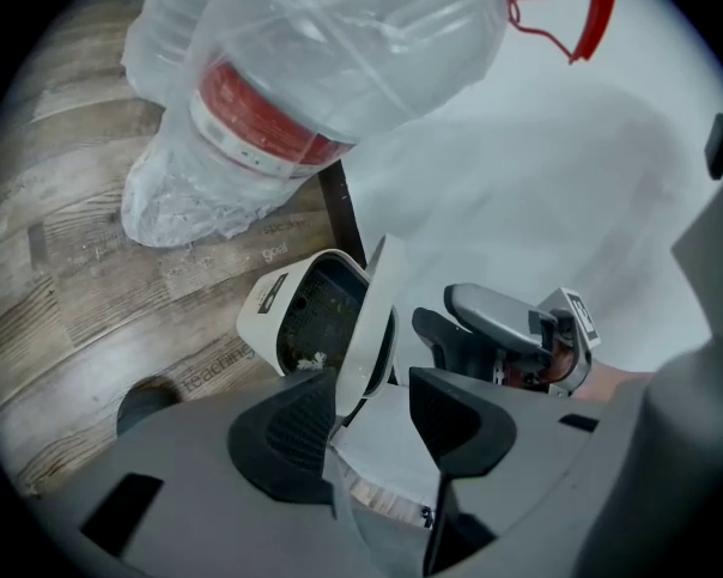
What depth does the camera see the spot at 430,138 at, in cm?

27.9 centimetres

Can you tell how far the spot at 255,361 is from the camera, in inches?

12.6 inches

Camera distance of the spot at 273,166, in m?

0.179 metres

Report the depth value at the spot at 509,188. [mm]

244 millimetres

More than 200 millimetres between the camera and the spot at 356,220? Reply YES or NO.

YES

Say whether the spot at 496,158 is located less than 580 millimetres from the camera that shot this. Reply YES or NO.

YES

